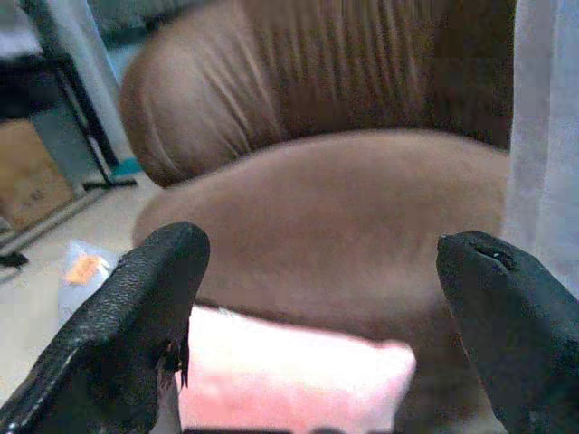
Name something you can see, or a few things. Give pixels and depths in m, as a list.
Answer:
- pink pillow (289, 380): 0.348 m
- chair seat (344, 227): 0.453 m

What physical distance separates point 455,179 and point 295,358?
0.33 meters

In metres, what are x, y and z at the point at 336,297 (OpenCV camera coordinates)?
(0.048, 0.089, 0.404)

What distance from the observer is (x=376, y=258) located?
1.346 ft

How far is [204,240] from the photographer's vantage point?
0.10 m

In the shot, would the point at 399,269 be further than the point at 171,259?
Yes

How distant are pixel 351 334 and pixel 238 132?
545 millimetres

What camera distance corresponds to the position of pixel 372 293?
39.3 cm

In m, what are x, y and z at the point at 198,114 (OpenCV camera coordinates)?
(-0.191, -0.208, 0.744)

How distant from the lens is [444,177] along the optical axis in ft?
1.68

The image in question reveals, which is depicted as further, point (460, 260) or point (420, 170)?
point (420, 170)

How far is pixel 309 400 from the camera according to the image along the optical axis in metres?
0.34

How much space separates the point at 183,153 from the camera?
0.73 meters

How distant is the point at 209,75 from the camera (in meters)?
0.76

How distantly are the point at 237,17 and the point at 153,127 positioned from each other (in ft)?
1.05

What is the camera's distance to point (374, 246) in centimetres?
42.1

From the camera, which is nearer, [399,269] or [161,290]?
[161,290]

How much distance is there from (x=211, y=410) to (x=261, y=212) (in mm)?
254
